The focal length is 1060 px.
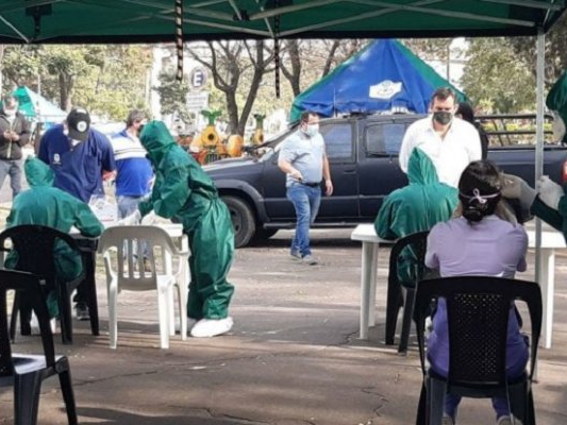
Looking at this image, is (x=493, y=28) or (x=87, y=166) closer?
(x=493, y=28)

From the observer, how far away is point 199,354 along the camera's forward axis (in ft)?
25.9

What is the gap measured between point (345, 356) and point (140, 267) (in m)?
1.71

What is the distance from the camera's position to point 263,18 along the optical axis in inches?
274

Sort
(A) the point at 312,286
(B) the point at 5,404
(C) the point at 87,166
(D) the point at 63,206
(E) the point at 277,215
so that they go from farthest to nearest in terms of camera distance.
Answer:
1. (E) the point at 277,215
2. (A) the point at 312,286
3. (C) the point at 87,166
4. (D) the point at 63,206
5. (B) the point at 5,404

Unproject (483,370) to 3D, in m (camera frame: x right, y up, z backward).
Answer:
(0.88, -0.69, -4.67)

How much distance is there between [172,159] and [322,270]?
202 inches

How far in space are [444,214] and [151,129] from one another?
7.86 feet

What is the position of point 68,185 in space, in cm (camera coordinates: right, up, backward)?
(-198, 25, -977)

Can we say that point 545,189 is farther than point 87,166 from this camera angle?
No

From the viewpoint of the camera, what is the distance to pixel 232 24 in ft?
24.3

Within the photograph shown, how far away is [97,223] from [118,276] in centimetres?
45

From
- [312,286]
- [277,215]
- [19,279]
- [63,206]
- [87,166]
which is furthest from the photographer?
[277,215]

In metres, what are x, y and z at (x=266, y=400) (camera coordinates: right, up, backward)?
(-0.10, -1.15, -6.51)

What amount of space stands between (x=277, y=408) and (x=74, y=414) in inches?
50.7

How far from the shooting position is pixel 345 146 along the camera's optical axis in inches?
590

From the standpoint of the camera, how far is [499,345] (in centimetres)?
466

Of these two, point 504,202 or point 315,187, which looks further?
point 315,187

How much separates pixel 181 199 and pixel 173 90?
71425mm

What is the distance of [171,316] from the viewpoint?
8.56m

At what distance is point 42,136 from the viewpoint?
10.2 meters

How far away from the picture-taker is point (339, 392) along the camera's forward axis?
669 cm

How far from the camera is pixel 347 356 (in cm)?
778
